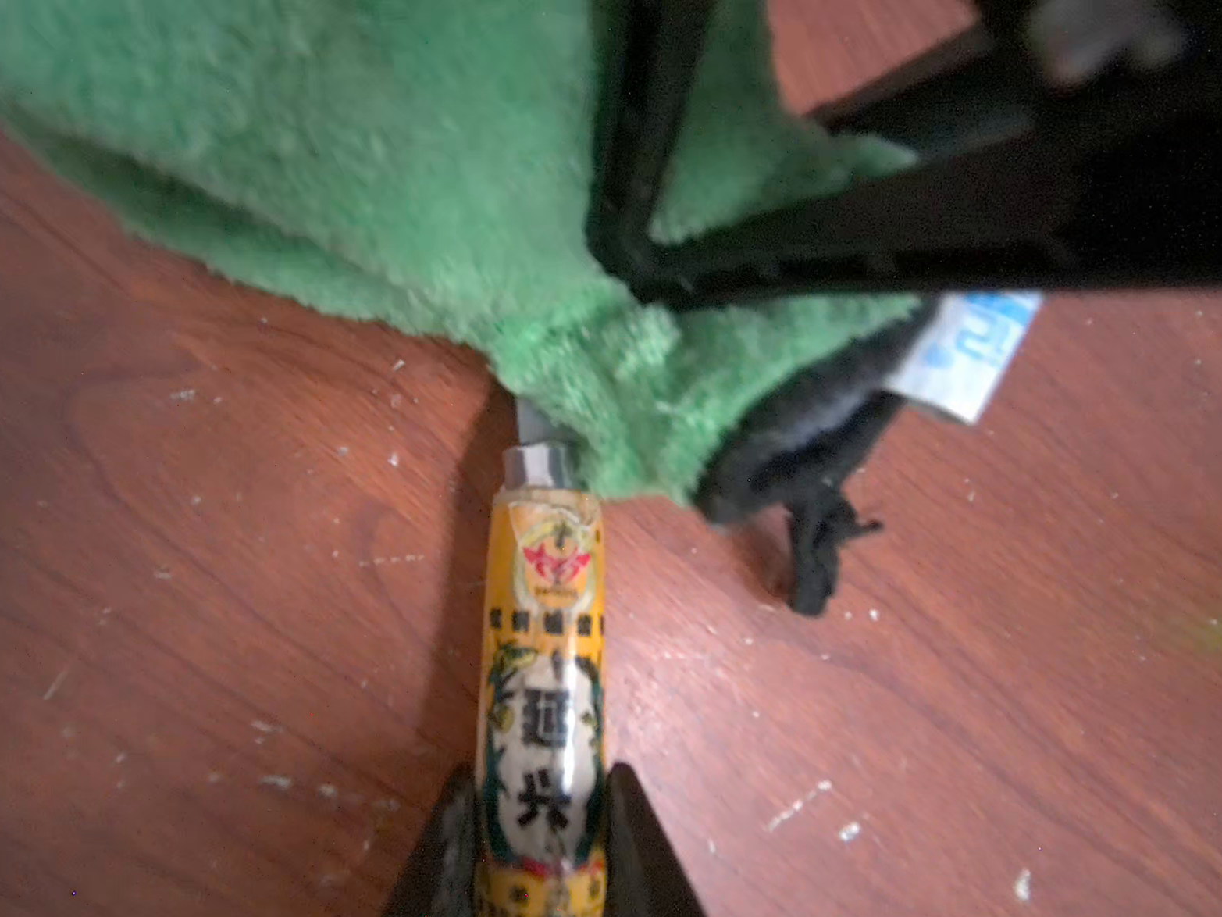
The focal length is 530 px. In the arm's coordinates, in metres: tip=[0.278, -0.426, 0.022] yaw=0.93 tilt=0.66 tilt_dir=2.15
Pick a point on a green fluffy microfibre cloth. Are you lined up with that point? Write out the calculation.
Green fluffy microfibre cloth: pixel (350, 148)
Where the gripper would land if lowered vertically: (544, 781)
Gap right in the image: about -0.034 m
Gap up in the image: about 0.086 m
Image right, in the arm's axes = (cos(yaw), sin(yaw)) = (cos(0.93), sin(0.93)) = (0.598, 0.802)
Image up, in the arm's axes = (-sin(yaw), cos(yaw)) = (-0.802, 0.598)
Move = gap right * image right + gap up * image up = -0.034 * (0.598, 0.802) + 0.086 * (-0.802, 0.598) = (-0.089, 0.024) m
Target = tip + move = (0.278, -0.426) + (-0.089, 0.024) = (0.189, -0.402) m
Length of the move = sqrt((-0.089)^2 + 0.024^2) = 0.092 m
Lined up (within 0.02 m)? 0.092 >= 0.02, so no
